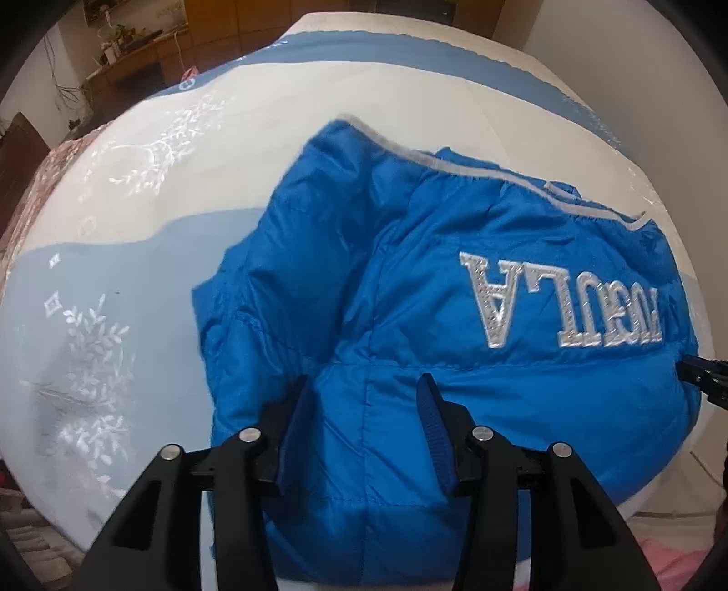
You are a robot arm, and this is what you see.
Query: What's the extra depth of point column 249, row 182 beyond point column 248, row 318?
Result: ~0.095m.
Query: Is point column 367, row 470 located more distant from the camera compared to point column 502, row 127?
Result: Nope.
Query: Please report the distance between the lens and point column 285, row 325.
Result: ~0.117m.
